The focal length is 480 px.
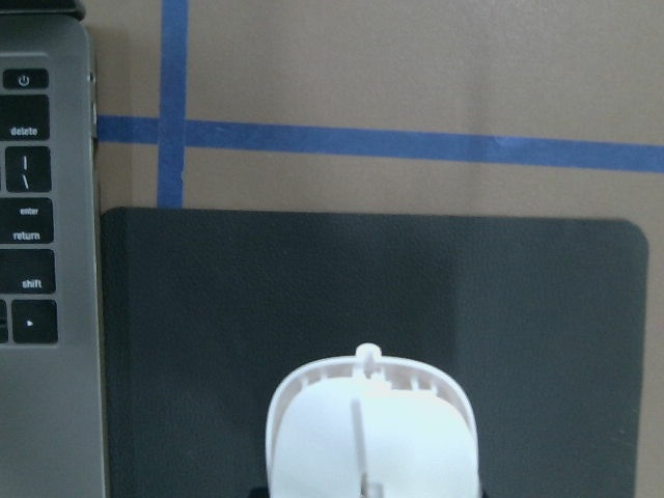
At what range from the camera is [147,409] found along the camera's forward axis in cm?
18.9

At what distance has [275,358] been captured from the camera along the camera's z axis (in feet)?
0.609

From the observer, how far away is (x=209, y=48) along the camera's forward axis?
0.178m

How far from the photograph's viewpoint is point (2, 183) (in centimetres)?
17.5

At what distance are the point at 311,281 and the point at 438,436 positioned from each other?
71 millimetres

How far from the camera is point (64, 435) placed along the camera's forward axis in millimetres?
182

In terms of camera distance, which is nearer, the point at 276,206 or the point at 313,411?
the point at 313,411

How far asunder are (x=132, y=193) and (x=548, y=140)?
15.6cm

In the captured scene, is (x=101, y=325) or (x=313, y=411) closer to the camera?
(x=313, y=411)

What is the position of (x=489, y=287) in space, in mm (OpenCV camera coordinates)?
(59, 14, 181)

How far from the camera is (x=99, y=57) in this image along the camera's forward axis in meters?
0.179

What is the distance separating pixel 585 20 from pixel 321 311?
0.143m

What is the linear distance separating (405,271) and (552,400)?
75mm

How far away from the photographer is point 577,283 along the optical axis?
0.180 m

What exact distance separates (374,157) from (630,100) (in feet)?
0.313

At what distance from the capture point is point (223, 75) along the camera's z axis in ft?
0.584

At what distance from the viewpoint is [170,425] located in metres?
0.189

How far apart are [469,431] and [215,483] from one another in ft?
0.331

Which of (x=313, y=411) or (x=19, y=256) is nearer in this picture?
(x=313, y=411)

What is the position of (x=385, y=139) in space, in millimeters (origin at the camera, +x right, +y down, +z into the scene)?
(20, -41, 178)

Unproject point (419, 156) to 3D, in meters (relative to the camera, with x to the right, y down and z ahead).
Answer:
(0.032, -0.035, 0.178)
